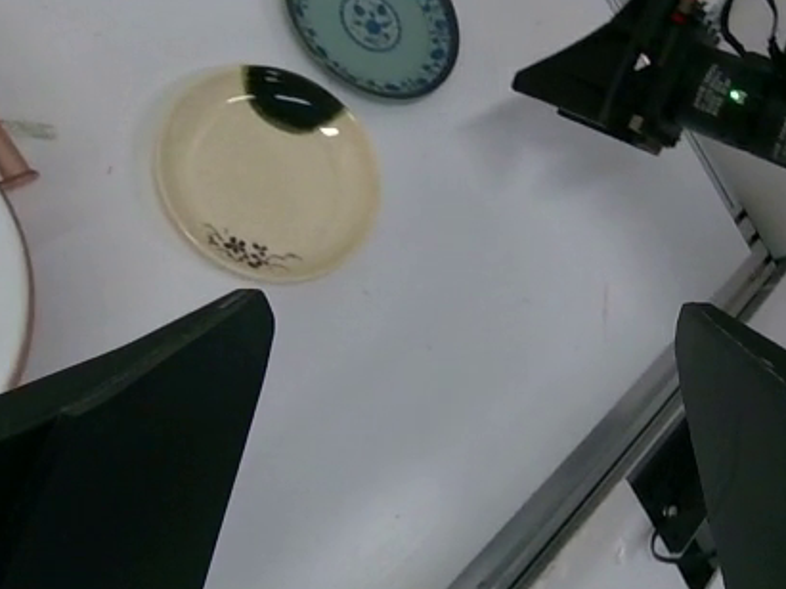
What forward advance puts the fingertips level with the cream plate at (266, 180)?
About 26.1 centimetres
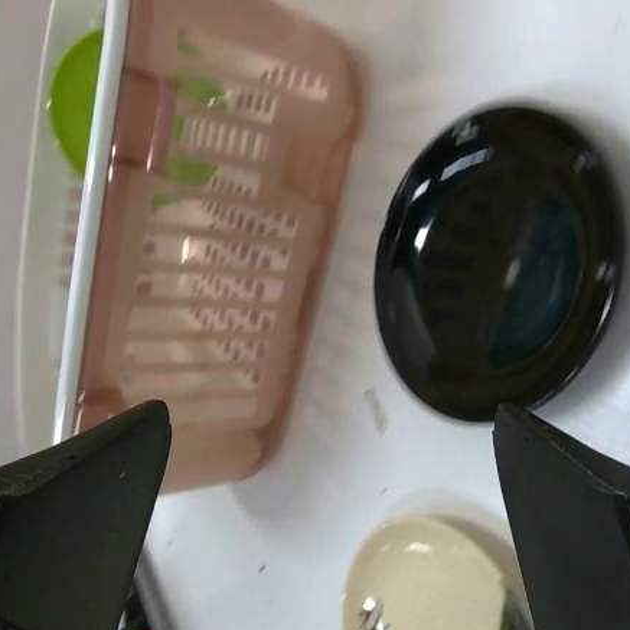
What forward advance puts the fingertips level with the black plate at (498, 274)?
About 11.7 centimetres
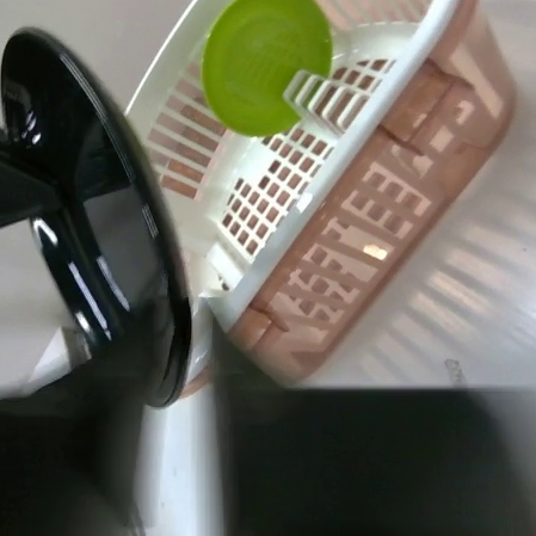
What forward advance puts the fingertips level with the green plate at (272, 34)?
About 38.5 centimetres
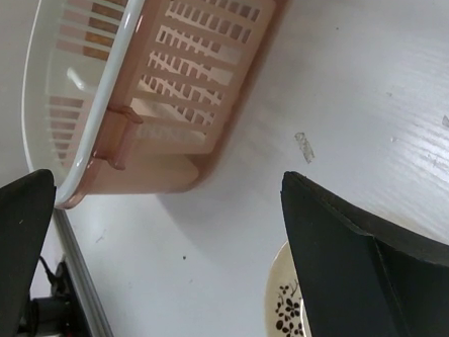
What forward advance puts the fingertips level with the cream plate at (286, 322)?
About 0.5 centimetres
